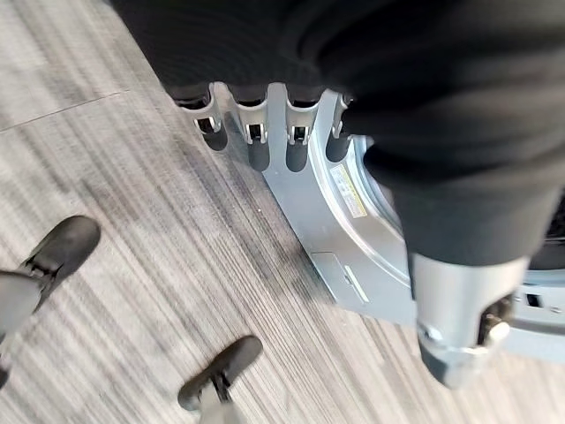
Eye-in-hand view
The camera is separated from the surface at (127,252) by 19.3 in.
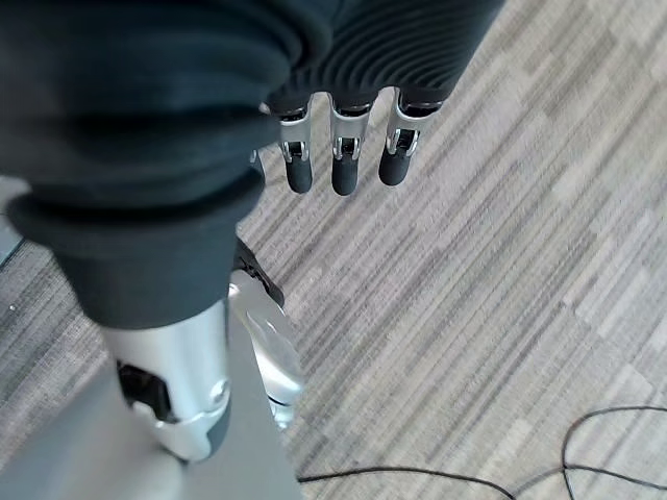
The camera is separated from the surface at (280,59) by 2.4 in.
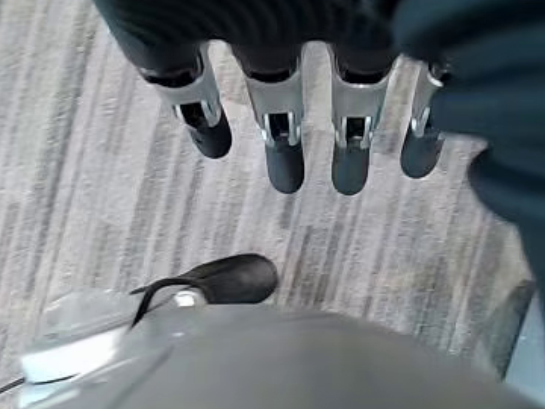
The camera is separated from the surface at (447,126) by 2.8 in.
